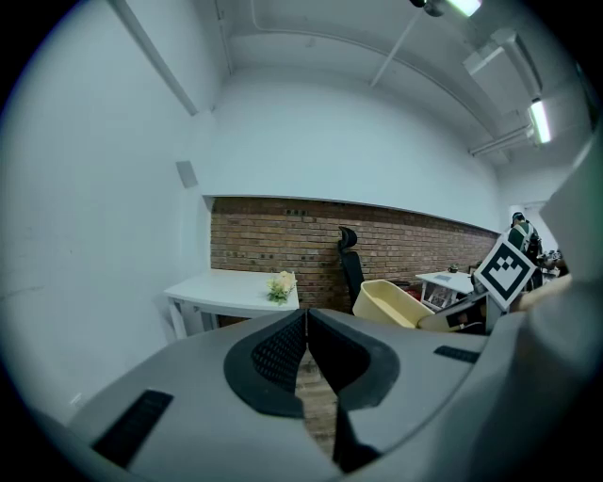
The actual distance between the surface at (250, 228) and the surface at (209, 175) is close to 0.6 m.
The distance between the lens and the surface at (209, 175) is 1.0 m.
The surface at (234, 245) sits 1.2 m from the camera.
The surface at (250, 228) appears at a camera distance of 1.2 m.
Of the two, the surface at (267, 274) and the surface at (408, 296), the farther is the surface at (267, 274).
The surface at (310, 229) lies at roughly 1.3 m from the camera.
